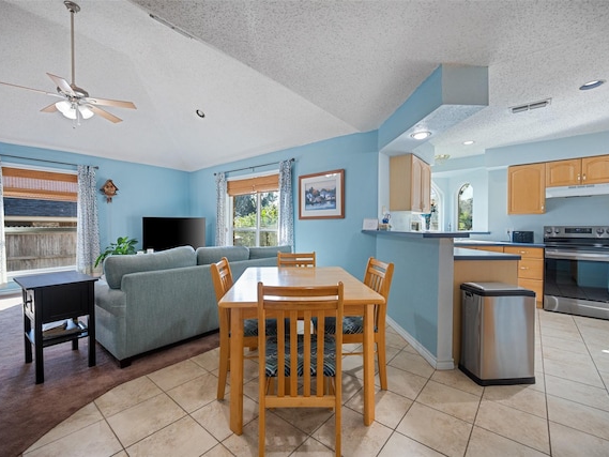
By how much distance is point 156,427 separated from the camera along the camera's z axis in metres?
1.56

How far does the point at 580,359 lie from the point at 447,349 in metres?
1.25

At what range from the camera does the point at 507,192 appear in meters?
4.15

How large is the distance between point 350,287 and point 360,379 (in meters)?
0.81

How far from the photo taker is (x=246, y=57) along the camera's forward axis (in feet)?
6.83

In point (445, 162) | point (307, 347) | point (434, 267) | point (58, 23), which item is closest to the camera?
point (307, 347)

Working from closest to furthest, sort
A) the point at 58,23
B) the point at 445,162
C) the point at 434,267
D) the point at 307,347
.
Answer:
the point at 307,347 < the point at 434,267 < the point at 58,23 < the point at 445,162

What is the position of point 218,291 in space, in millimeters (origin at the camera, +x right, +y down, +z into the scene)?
(-567, 423, 1770)

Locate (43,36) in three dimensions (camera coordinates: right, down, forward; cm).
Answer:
(-303, -223, 314)

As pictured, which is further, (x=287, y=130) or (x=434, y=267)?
(x=287, y=130)

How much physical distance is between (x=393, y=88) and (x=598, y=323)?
3665mm

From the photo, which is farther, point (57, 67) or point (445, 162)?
point (445, 162)

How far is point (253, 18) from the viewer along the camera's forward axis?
1.66 m

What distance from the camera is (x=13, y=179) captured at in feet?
14.3

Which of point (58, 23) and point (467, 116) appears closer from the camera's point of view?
point (467, 116)

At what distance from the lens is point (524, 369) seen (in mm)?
1912

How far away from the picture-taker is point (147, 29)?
119 inches

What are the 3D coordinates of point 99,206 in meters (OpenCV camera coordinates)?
(-3.94, -0.43, 5.16)

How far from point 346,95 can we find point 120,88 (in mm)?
3646

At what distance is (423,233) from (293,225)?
2.58m

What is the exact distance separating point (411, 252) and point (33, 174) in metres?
6.01

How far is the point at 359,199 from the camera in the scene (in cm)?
365

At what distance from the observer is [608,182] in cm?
335
